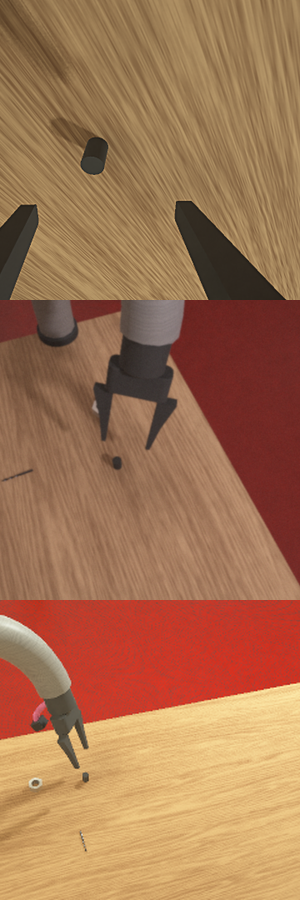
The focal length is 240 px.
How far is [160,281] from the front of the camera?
30.5 centimetres

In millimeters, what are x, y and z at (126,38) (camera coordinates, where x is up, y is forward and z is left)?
(61, 132, 14)

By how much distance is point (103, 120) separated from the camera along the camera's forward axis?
0.163 meters

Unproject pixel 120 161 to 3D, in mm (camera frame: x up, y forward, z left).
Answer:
(-9, 185, 24)

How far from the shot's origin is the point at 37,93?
14.9 cm

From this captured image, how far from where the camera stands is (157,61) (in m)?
0.141

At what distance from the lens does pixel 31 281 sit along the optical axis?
318mm

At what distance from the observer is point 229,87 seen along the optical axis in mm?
152

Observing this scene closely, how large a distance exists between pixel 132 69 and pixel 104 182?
3.85 inches

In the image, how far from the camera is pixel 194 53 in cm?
13.9

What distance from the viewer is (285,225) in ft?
0.764

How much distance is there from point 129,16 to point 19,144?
12.2 centimetres

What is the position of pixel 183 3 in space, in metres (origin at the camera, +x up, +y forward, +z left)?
(0.073, 0.124, -0.016)

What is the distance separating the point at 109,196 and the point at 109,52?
12.3 cm

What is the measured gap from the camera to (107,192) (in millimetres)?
207
